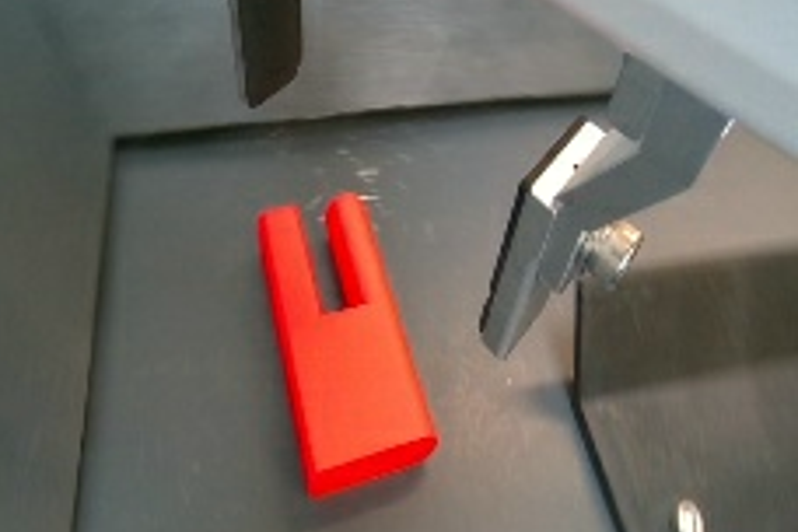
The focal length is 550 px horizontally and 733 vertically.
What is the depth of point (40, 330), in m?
0.214
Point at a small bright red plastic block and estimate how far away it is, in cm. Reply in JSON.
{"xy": [358, 397], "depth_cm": 21.4}
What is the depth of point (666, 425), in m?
0.229
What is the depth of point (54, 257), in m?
0.231
